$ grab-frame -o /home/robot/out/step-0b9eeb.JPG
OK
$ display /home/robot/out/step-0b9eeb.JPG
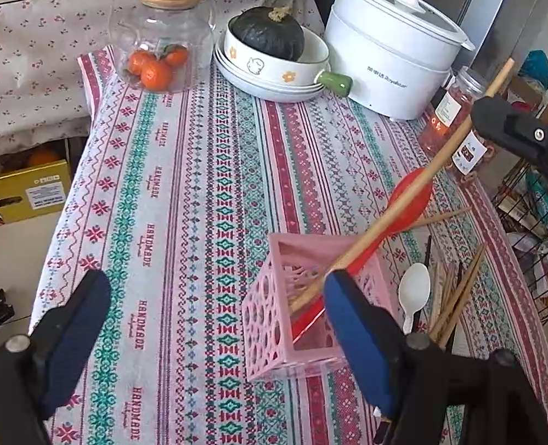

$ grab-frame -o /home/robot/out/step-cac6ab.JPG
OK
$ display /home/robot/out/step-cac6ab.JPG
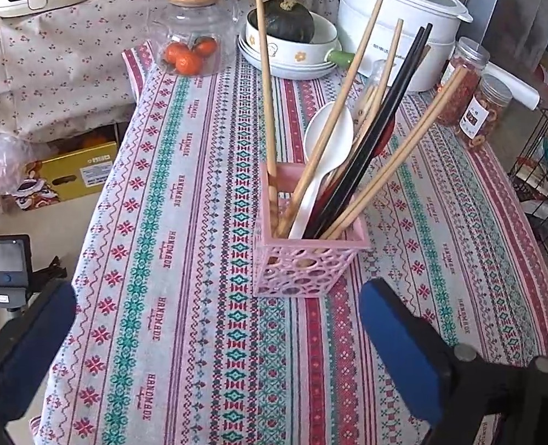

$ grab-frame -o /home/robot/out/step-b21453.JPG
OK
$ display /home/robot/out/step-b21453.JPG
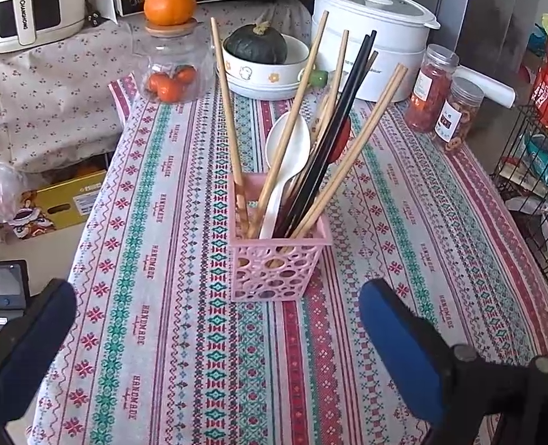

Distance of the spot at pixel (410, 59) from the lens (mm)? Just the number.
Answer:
498
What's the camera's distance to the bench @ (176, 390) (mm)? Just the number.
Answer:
252
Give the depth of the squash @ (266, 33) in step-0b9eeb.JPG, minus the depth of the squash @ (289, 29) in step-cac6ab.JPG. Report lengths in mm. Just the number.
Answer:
-61
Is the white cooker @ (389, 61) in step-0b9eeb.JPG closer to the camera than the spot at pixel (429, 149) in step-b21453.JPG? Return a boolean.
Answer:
True
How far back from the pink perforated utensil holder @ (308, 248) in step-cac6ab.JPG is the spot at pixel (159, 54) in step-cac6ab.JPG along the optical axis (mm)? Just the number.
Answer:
222
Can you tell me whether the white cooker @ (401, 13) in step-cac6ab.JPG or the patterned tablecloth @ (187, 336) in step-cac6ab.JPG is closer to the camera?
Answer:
patterned tablecloth
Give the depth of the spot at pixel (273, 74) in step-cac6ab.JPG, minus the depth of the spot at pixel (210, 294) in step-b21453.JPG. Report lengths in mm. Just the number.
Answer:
173
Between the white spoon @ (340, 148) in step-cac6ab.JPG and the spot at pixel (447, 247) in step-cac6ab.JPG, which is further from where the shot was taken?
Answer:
spot at pixel (447, 247) in step-cac6ab.JPG
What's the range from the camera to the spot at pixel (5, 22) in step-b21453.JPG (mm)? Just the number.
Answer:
380
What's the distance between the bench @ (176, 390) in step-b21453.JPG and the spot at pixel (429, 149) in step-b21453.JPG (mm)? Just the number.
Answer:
503
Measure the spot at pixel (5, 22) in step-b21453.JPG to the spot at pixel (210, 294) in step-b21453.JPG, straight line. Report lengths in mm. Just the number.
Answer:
596
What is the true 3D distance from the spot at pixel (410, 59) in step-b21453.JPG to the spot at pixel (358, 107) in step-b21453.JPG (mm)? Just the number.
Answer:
133
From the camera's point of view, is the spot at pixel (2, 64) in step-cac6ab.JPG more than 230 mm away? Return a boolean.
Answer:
True
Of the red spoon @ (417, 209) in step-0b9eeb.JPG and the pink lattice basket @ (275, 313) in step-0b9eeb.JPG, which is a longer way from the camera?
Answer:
red spoon
